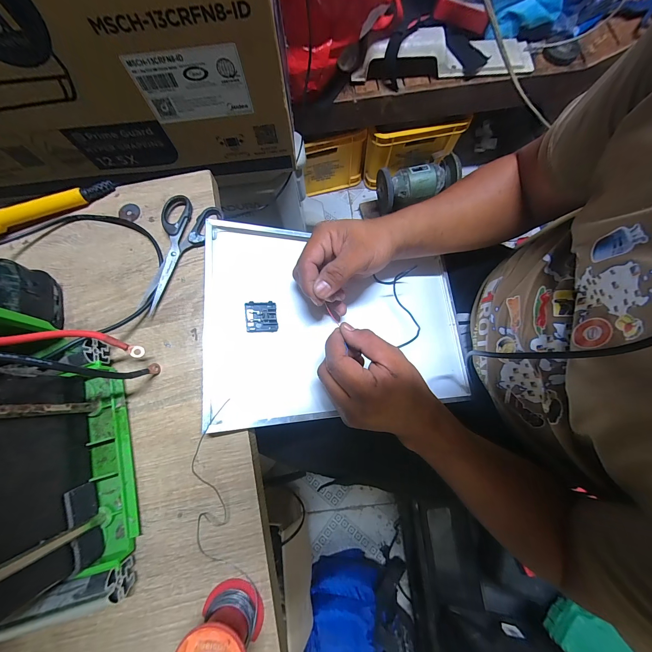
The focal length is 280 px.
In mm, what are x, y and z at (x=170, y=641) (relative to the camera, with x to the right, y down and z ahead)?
(-136, 275, 244)

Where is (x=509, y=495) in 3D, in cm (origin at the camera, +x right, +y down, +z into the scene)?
(18.2, 16.9, 27.7)

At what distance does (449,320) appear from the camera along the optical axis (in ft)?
1.38

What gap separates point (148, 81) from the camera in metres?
0.39

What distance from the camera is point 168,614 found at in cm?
24.8

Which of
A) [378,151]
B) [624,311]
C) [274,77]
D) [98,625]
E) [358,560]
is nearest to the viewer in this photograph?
[624,311]

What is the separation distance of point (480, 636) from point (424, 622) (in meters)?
0.18

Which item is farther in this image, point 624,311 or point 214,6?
point 214,6

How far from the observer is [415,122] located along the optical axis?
3.062 ft

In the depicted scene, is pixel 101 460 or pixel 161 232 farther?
pixel 161 232

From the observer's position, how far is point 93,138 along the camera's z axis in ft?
1.50

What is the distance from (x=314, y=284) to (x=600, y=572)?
1.138 feet

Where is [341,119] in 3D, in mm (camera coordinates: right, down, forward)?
(49, -656, 886)

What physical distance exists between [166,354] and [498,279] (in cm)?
41.6

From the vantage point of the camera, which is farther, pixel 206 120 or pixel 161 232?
pixel 206 120

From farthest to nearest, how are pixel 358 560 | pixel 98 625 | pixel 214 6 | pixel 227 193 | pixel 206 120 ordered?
pixel 358 560 → pixel 227 193 → pixel 206 120 → pixel 214 6 → pixel 98 625

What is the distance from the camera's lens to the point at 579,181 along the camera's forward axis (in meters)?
0.28

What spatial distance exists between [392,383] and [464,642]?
30.67 inches

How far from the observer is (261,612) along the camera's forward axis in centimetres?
24.8

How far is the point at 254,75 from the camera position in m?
0.40

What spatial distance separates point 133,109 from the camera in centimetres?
41.9

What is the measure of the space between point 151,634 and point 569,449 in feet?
1.36

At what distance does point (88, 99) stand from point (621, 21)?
1.33 meters
